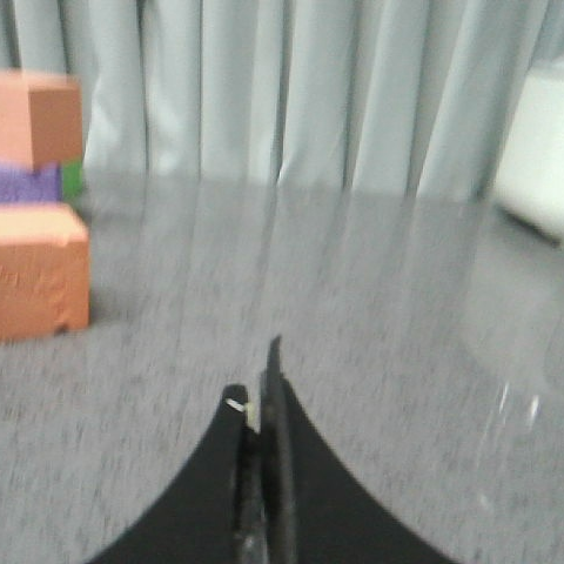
The block at column 25, row 253, left or right of the fingertips, and how much? (Unit: centimetres) Just the number. Use signs: + is right.
=> -12.7
How far ahead of the fingertips, along the approach axis, is the block at column 25, row 253? (Unit: centimetres) Just the number.
=> 20.5
